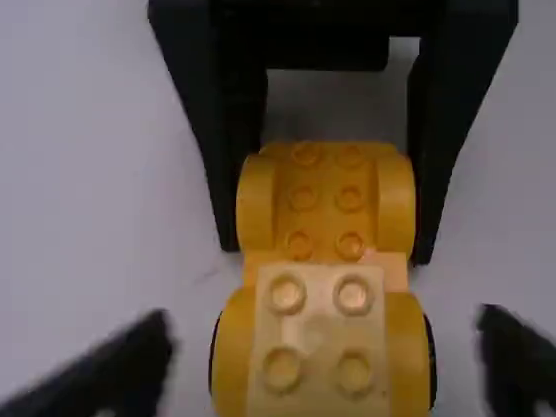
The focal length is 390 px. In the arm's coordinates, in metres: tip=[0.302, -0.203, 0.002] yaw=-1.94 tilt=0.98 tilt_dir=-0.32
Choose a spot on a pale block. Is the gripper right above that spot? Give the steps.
Pale block: at (321, 327)
Where the gripper would land: (327, 331)
Gap right in the picture ~ -0.003 m
Gap up in the picture ~ 0.001 m
Picture right, in the arm's axes = (cos(yaw), sin(yaw)) = (cos(-1.94), sin(-1.94)) = (-0.361, -0.933)
Picture up, in the arm's axes = (-sin(yaw), cos(yaw)) = (0.933, -0.361)
Move = gap right * picture right + gap up * picture up = -0.003 * (-0.361, -0.933) + 0.001 * (0.933, -0.361) = (0.002, 0.002) m
Target = tip + move = (0.302, -0.203) + (0.002, 0.002) = (0.304, -0.201) m
Length of the move = sqrt(0.002**2 + 0.002**2) = 0.003 m
Lined up (within 0.02 m)? 0.003 < 0.02, so yes
